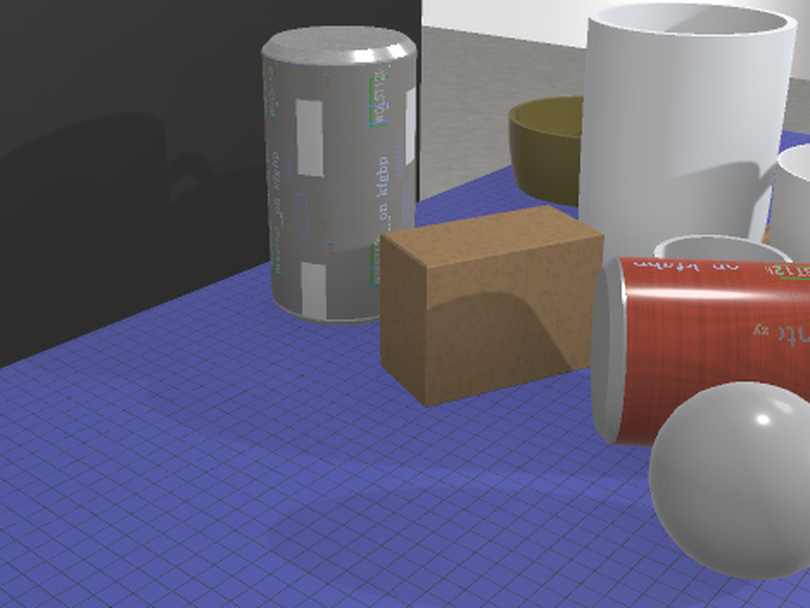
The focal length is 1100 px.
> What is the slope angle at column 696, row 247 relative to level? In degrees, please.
~88°
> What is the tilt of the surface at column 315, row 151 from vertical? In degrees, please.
~0°
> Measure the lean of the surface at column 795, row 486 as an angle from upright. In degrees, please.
~27°
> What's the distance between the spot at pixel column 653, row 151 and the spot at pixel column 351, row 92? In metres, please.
~0.152 meters
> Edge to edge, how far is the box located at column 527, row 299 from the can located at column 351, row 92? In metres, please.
~0.036 meters
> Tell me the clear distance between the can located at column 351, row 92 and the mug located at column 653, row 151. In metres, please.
~0.096 meters
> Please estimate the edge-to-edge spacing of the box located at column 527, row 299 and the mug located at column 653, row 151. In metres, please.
~0.075 meters
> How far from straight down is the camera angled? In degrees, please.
~66°
